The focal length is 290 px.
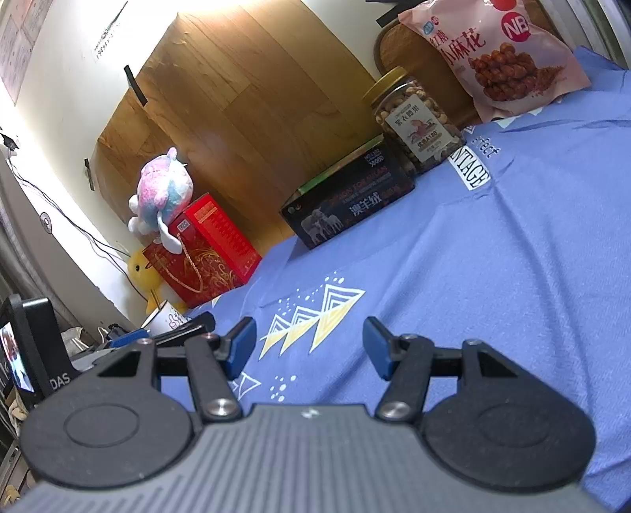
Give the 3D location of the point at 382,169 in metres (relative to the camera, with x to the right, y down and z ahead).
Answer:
(0.106, -0.117, 0.392)

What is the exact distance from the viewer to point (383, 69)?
42.2cm

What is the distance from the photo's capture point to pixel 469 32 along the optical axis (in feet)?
0.877

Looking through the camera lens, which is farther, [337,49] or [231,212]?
[231,212]

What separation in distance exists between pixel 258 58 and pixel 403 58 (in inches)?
10.15

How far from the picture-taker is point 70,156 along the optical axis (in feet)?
2.176

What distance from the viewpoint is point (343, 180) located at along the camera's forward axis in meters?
0.415

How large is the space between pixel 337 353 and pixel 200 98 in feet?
1.773

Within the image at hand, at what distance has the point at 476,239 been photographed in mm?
209

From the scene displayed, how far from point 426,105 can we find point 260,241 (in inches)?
18.10

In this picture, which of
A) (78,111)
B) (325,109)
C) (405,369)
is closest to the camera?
(405,369)

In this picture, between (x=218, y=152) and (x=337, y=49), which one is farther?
(x=218, y=152)

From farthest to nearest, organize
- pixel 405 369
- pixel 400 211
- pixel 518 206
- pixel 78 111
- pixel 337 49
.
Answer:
pixel 78 111 → pixel 337 49 → pixel 400 211 → pixel 518 206 → pixel 405 369

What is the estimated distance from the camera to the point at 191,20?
41.2 centimetres

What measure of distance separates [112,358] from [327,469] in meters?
0.069

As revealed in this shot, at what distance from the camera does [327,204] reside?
0.439 m

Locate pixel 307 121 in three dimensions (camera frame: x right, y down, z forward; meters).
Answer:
(0.001, -0.245, 0.511)

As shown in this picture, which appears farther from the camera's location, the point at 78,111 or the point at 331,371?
the point at 78,111

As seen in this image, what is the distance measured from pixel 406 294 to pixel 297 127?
411mm

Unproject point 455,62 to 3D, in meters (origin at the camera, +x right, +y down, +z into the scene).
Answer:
(0.223, -0.287, 0.332)

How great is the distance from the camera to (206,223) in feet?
1.853

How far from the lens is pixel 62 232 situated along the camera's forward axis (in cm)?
69.4

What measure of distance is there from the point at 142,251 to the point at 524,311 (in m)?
0.711
